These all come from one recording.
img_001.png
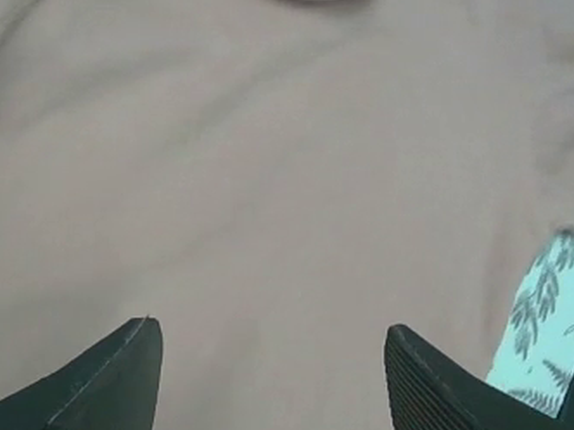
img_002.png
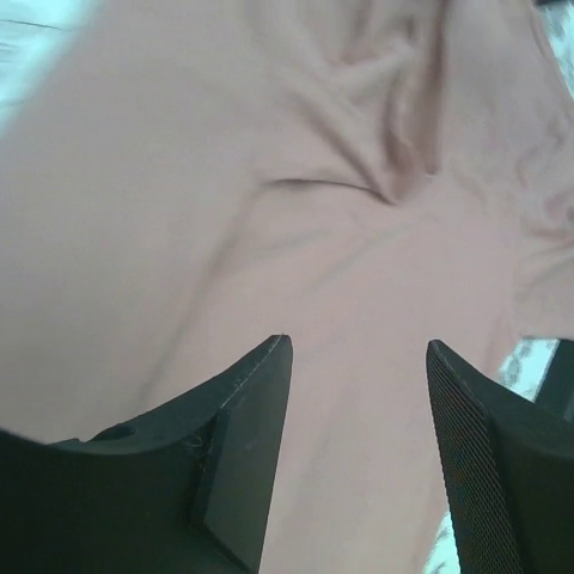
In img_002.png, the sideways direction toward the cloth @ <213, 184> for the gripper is left.
